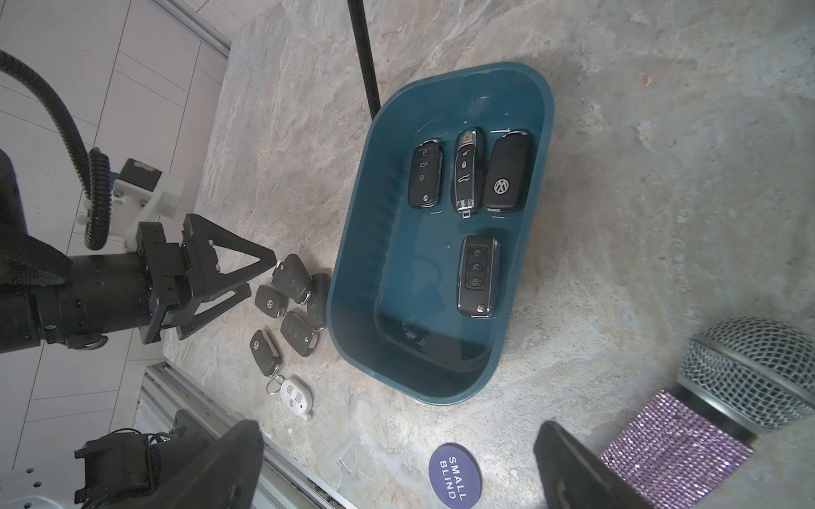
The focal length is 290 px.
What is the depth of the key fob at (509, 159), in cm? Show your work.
True size ≈ 7.0 cm
Edges: (502, 211), (513, 131)
Size in the image = √((513 - 502)² + (211 - 131)²) = 81 px
Depth = focal length × true size / size in the image = 290 × 7.0 / 81 = 25.1 cm
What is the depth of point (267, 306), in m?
0.428
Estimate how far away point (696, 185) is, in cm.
19.7
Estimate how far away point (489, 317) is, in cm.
24.8
